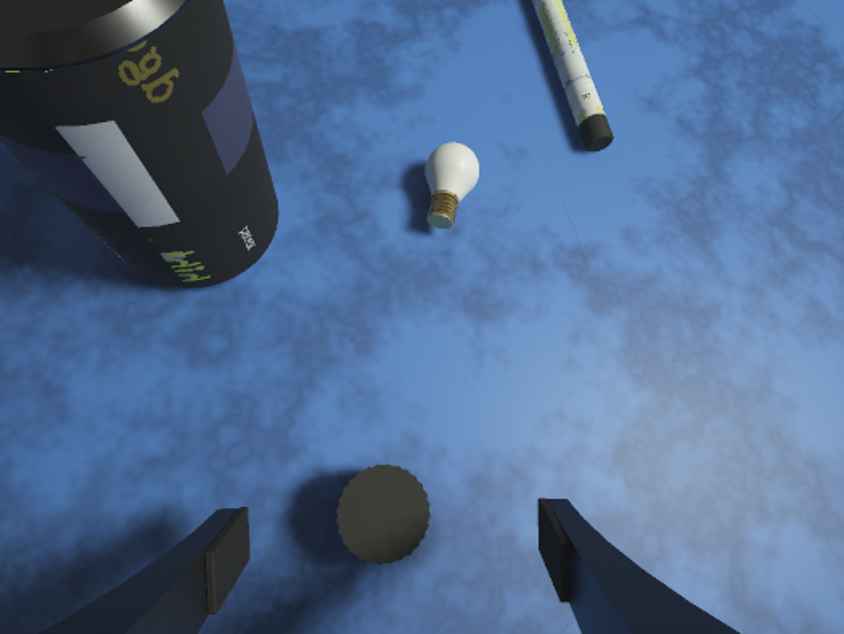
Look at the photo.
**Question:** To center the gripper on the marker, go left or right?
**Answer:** right

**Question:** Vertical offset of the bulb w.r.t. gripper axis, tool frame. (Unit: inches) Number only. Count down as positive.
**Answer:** -4.4

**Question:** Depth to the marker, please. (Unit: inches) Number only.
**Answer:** 10.2

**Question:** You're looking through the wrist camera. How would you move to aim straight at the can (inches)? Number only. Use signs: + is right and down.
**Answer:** [-2.2, -4.4]

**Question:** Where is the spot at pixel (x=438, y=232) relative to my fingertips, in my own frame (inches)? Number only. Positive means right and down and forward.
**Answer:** [+0.6, -3.5, +3.5]

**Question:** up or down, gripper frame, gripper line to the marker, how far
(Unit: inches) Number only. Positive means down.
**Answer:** -7.0

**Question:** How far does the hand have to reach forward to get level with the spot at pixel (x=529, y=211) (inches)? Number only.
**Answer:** 3.9

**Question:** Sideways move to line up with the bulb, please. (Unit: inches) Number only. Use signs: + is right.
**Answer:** +0.8

